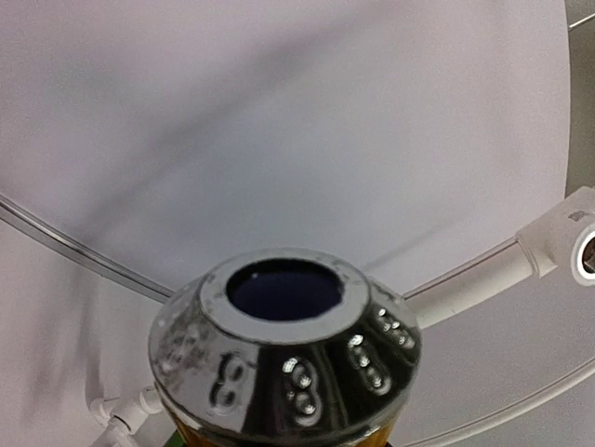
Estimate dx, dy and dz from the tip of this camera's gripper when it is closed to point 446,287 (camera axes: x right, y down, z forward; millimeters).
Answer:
(97, -9, 83)

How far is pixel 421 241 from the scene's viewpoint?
678 mm

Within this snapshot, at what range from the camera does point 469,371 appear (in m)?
0.631

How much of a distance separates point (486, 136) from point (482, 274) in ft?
1.405

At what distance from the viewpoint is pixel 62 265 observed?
0.446m

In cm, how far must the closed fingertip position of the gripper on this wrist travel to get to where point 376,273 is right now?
69.0

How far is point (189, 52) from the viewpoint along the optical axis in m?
0.325

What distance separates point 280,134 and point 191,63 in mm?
156

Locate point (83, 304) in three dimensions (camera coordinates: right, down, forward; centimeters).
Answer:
(-35.1, 14.8, 44.7)

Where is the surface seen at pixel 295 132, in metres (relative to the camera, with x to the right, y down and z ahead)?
(0.008, -0.118, 0.431)

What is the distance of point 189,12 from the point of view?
29.0 cm

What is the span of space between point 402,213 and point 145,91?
1.618 feet

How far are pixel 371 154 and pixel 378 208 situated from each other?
0.130m

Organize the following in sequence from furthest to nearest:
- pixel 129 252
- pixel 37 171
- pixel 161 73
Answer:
pixel 129 252 > pixel 37 171 > pixel 161 73

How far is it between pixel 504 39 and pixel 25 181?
30.65 inches

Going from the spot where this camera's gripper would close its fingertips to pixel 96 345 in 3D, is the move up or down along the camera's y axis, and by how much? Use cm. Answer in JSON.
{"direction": "down", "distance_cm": 16.0}

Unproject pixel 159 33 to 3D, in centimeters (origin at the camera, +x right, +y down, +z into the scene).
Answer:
(-14.8, -21.0, 29.9)

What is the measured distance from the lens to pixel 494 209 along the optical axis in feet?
2.095

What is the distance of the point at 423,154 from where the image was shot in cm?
49.2

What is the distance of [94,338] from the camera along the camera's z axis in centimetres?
43.4

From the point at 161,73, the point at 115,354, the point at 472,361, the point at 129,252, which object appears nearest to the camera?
the point at 161,73

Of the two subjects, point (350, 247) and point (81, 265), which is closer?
point (81, 265)

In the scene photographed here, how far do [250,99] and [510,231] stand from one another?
2.501ft

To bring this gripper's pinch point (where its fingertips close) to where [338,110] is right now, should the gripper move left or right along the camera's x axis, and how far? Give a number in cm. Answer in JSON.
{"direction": "right", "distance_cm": 6.7}

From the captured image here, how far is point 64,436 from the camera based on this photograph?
0.297 metres

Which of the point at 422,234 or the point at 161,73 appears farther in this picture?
the point at 422,234

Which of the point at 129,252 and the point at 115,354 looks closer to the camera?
the point at 115,354
